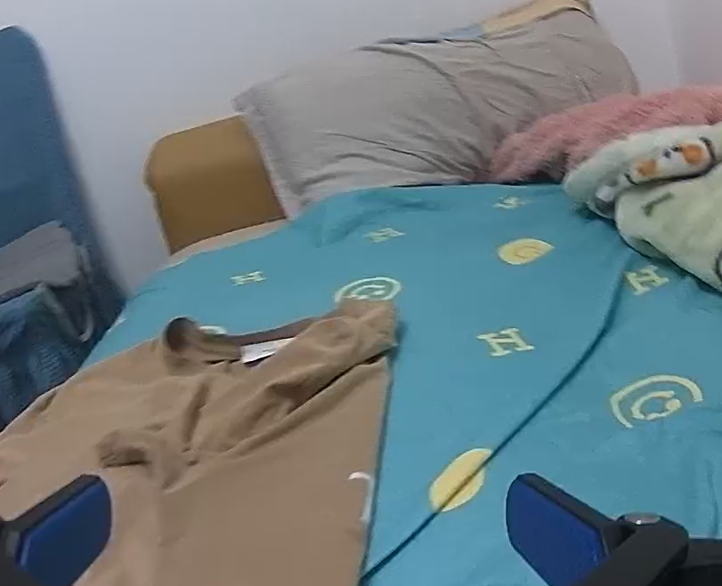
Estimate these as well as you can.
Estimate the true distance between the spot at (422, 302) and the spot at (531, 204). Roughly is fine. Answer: 333 millimeters.
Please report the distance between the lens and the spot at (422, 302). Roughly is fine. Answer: 692 millimeters.
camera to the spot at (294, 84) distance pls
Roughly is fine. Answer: 1116 millimeters.
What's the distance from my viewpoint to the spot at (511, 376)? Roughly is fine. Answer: 528 millimeters.
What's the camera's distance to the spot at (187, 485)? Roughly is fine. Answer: 451 millimeters.
